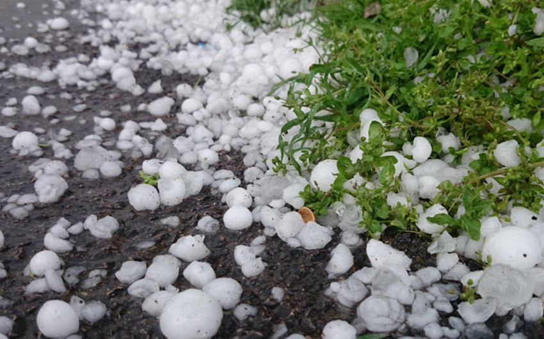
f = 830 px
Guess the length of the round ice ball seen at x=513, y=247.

30 mm

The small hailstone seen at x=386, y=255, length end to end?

25 mm

